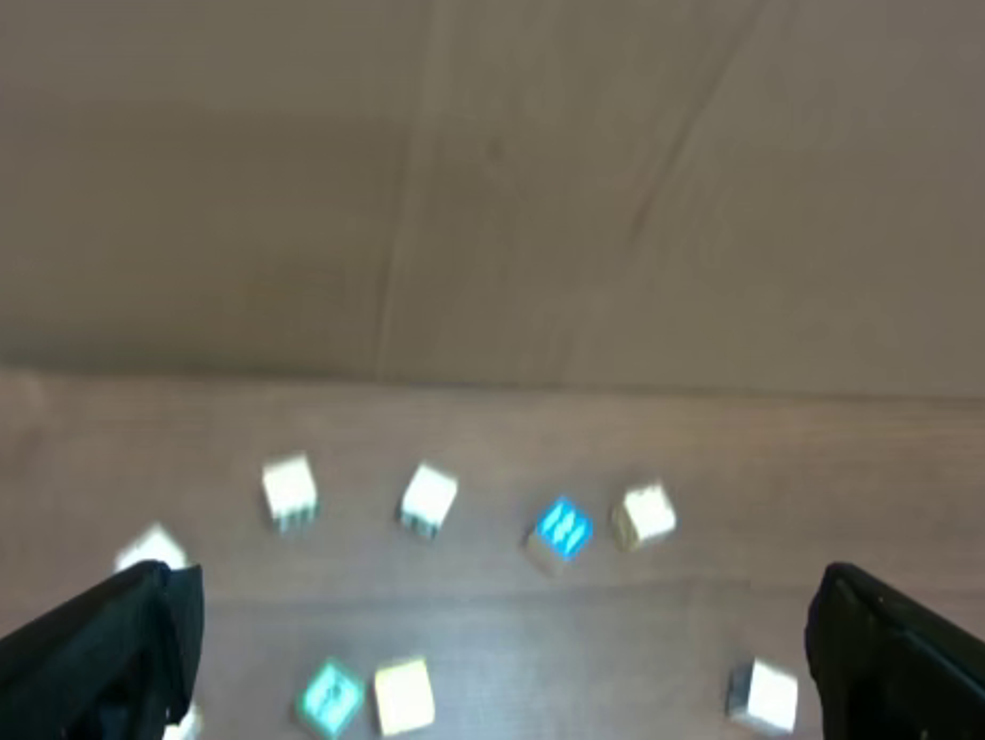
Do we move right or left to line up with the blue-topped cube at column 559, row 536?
Right
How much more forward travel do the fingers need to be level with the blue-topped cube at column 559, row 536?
Roughly 29.6 centimeters
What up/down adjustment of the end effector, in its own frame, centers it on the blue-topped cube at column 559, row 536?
Down by 24.1 centimeters
